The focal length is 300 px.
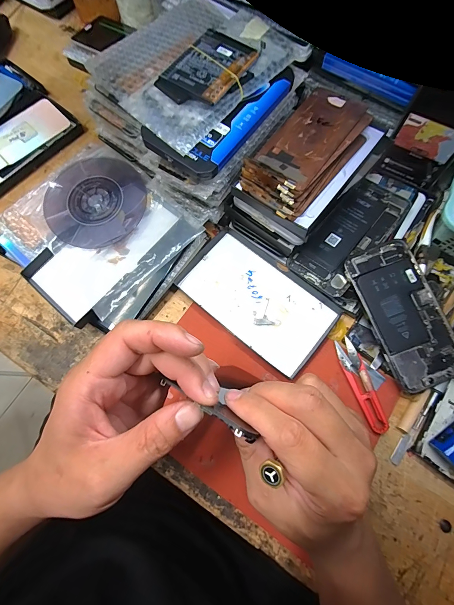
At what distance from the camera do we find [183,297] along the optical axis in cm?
37.3

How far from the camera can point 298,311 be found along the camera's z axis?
0.357 metres

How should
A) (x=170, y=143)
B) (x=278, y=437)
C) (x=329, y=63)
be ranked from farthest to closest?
(x=329, y=63), (x=170, y=143), (x=278, y=437)

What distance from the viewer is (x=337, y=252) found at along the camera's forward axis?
355mm

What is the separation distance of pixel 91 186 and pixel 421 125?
388mm

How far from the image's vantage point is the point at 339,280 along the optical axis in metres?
0.346

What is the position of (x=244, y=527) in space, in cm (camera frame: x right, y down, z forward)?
(1.8, 22.3, 29.6)

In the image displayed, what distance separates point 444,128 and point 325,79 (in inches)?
5.98

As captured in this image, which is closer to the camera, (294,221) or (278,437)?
(278,437)

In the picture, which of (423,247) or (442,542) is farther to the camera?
(423,247)

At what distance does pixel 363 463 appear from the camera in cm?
17.2

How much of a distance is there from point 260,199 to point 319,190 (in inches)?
2.78

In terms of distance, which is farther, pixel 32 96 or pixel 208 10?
pixel 32 96

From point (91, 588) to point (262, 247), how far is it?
0.377 metres

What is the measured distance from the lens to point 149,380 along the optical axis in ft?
0.659

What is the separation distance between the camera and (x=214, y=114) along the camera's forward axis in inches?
11.15

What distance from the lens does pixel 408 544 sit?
290 mm

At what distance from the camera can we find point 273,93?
304 millimetres

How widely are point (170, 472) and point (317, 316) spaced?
235 millimetres

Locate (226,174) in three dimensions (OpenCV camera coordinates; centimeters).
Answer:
(-0.1, -13.5, 31.2)

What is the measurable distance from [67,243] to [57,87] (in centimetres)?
29.8

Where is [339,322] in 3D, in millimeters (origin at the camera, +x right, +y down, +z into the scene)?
(136, 24, 362)

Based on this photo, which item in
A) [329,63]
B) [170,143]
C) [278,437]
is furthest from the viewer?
[329,63]
